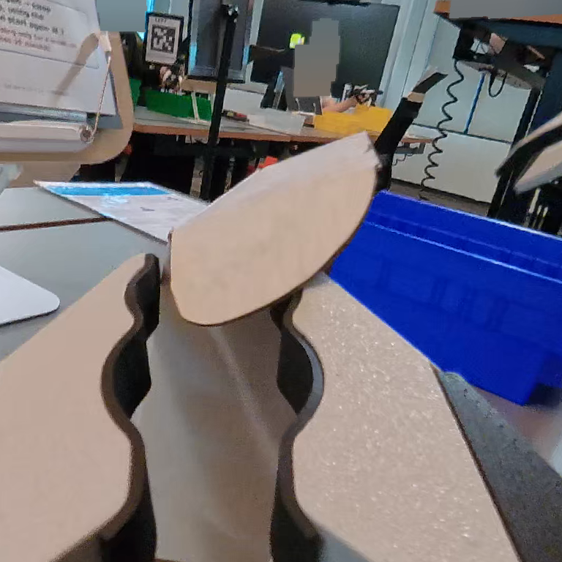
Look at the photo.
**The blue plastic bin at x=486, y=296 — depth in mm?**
around 465 mm

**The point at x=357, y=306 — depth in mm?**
around 114 mm

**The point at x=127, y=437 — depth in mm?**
around 80 mm

